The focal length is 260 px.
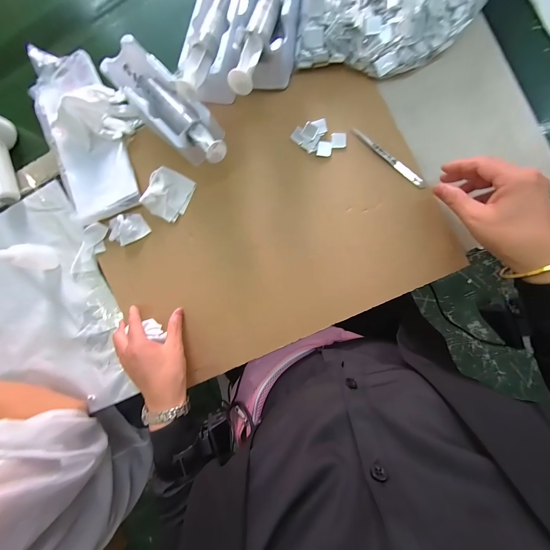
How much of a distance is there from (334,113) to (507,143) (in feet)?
0.784

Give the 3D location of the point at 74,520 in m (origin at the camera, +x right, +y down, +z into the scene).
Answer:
(-0.344, 0.422, 0.449)

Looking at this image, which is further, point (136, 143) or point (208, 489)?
point (136, 143)

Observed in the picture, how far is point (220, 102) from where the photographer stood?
1.295 ft

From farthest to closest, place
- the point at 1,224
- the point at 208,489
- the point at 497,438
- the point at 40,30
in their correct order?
the point at 40,30 > the point at 1,224 > the point at 208,489 > the point at 497,438

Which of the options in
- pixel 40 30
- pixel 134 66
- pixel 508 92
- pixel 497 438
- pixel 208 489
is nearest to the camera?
pixel 497 438

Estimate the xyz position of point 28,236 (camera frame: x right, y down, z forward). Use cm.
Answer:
(-43.3, -6.8, 45.8)

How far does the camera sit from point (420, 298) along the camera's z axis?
3.472 ft

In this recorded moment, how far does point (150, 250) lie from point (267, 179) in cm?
22.3

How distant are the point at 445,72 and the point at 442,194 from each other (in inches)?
7.31

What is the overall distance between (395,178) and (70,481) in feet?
2.113

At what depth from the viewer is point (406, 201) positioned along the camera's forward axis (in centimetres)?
36.2

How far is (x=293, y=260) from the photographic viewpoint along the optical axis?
1.383 ft

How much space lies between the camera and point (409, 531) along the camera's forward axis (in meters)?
0.146

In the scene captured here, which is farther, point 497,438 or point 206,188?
point 206,188

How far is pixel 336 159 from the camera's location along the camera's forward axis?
384 millimetres

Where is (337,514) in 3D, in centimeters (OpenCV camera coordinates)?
(4.0, 15.1, 16.5)

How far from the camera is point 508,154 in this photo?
35.6cm

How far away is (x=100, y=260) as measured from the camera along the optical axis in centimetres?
43.5

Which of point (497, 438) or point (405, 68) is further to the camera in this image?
point (405, 68)

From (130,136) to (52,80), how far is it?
7.52 inches

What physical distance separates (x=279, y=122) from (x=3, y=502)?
2.047 ft

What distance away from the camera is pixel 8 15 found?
0.538 metres
